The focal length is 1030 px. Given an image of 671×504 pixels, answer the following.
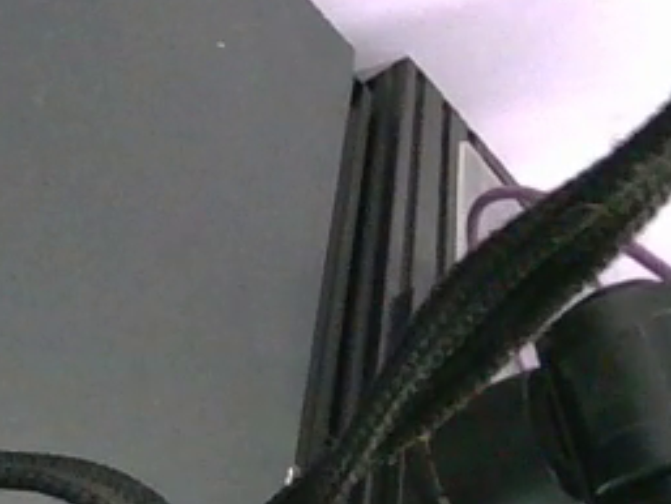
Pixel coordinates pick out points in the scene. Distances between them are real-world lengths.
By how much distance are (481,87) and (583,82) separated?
6.6 cm

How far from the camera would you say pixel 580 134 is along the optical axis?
73.6cm

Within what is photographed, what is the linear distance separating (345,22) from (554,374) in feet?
1.059

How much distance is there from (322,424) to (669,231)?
442mm

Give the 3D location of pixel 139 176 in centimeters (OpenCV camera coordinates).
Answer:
(-7.8, -3.0, 40.2)

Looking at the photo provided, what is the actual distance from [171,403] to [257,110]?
0.611ft

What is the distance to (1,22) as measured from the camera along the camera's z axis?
1.219ft

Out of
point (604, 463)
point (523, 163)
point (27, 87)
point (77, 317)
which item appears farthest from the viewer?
point (523, 163)

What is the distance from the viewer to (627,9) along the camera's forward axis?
2.166 ft

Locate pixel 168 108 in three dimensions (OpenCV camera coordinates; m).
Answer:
(-0.072, -0.062, 0.438)

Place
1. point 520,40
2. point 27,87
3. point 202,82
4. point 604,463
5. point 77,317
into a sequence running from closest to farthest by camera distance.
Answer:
point 77,317
point 27,87
point 604,463
point 202,82
point 520,40

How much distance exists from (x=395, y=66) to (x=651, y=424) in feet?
1.187

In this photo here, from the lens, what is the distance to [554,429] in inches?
16.53

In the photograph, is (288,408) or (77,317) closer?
(77,317)

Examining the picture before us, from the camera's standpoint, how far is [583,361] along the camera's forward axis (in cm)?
40.2

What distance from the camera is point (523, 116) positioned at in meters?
0.724

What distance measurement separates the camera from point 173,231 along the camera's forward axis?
15.95 inches

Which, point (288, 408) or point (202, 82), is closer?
point (288, 408)

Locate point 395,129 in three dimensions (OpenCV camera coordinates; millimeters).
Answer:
(34, -73, 627)

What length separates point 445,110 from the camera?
701mm

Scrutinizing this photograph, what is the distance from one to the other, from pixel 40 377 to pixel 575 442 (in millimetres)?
211

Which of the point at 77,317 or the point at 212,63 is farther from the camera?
the point at 212,63

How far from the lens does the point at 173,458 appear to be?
0.350 m
